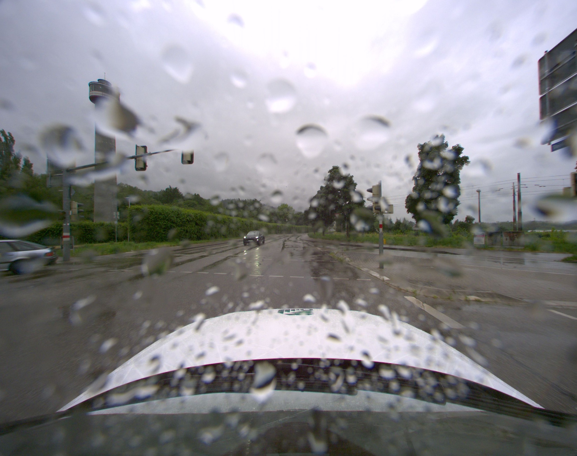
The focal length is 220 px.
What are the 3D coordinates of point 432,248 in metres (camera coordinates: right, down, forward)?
(10.68, 1.61, 16.48)

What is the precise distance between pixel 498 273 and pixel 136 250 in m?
20.9

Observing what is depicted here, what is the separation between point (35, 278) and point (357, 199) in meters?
26.0

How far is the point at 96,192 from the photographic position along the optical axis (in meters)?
58.2

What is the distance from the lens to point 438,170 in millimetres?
18085

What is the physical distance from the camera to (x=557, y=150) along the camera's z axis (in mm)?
5722

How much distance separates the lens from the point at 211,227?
30.4 m

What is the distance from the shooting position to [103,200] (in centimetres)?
5848

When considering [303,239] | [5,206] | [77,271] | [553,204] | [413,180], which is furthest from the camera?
[5,206]

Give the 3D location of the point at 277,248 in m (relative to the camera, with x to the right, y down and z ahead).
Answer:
(-1.18, 1.76, 17.39)

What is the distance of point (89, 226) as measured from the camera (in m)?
24.4

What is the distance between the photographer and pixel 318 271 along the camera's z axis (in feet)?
25.5

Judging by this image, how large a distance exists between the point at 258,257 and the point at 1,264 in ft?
32.0

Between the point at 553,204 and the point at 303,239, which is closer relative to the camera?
the point at 553,204

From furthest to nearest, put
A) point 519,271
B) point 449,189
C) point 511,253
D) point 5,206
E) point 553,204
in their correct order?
point 5,206 → point 449,189 → point 511,253 → point 519,271 → point 553,204

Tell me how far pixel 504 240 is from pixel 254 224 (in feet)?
157

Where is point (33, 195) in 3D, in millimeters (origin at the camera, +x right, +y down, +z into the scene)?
(-81423, -9757, 67832)

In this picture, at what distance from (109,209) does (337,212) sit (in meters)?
65.4

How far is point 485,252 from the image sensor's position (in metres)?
14.3

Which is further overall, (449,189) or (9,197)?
(9,197)

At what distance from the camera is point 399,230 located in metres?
70.9

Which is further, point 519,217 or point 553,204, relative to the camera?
point 519,217

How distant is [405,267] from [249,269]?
6156 millimetres
